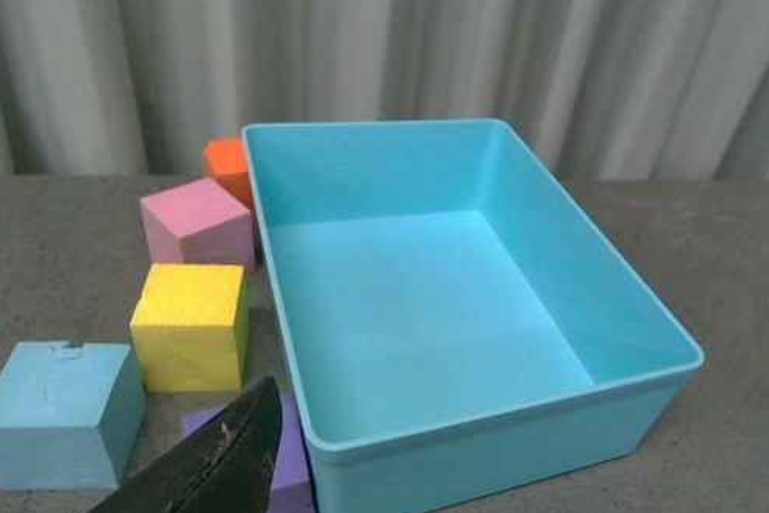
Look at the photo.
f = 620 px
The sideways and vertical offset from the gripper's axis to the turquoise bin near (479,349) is 5 millimeters to the left and 243 millimeters down.
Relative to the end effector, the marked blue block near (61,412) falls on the left.
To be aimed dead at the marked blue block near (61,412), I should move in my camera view down.
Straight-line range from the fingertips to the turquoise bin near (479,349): 397 millimeters.
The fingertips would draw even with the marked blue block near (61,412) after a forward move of 166 millimeters.
